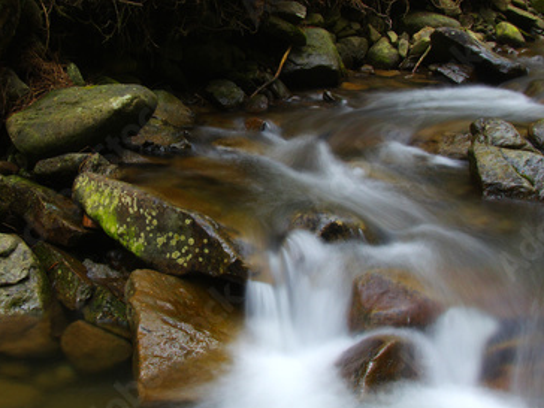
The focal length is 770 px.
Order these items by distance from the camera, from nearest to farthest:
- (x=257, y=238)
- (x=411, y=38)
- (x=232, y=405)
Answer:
1. (x=232, y=405)
2. (x=257, y=238)
3. (x=411, y=38)

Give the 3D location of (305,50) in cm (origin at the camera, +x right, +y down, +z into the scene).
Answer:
(41, -193, 956)

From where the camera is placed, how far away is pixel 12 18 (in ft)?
21.4

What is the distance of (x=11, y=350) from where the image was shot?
16.7 feet

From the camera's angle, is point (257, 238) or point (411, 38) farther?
point (411, 38)

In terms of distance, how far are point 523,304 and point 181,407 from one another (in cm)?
263

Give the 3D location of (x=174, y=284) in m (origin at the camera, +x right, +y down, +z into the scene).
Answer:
(-0.71, 0.58, 5.52)

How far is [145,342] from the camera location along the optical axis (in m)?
5.05

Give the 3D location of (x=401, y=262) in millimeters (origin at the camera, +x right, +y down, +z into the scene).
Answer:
(997, 449, 6082)

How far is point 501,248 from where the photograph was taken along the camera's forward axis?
6324 mm

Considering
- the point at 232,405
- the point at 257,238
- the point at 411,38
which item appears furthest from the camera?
the point at 411,38

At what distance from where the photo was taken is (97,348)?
5141 millimetres

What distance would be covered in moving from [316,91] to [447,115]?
170cm

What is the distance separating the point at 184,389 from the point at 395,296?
1.66 meters

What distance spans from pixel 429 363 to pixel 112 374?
2109mm

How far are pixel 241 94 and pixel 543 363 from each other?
500 cm

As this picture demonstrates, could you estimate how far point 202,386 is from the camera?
500 cm

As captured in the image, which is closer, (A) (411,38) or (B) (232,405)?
(B) (232,405)

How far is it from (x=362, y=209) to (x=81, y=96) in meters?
2.73

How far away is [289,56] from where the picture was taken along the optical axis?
9.50 meters

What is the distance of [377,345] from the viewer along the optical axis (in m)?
5.20

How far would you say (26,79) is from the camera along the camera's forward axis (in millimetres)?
7105
